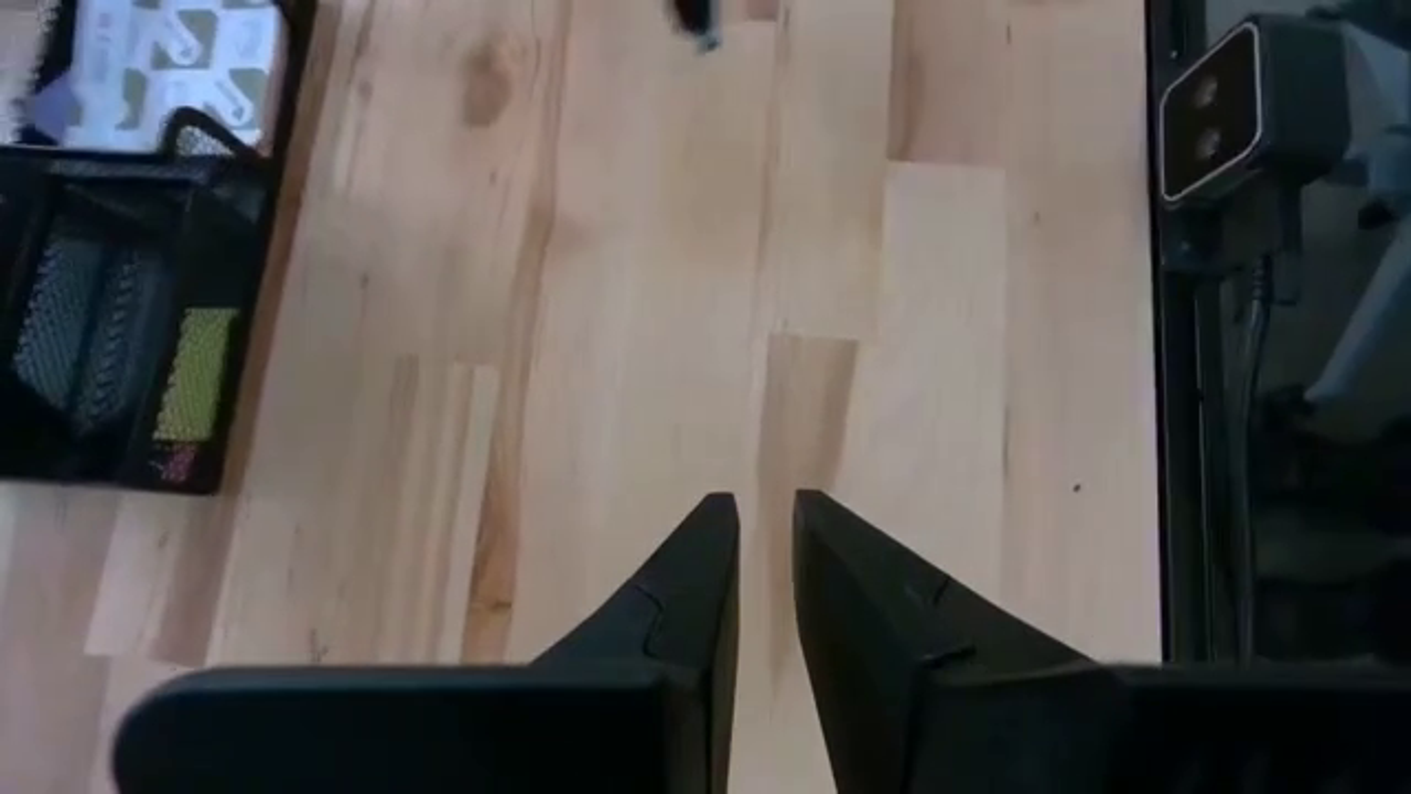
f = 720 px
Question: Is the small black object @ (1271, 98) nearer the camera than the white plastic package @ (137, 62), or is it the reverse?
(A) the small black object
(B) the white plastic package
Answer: A

